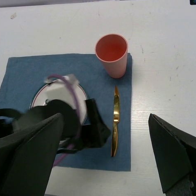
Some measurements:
you're the gripper. is the cup located at 111,54 less than 600 mm from your fingertips?
a: Yes b: No
Answer: a
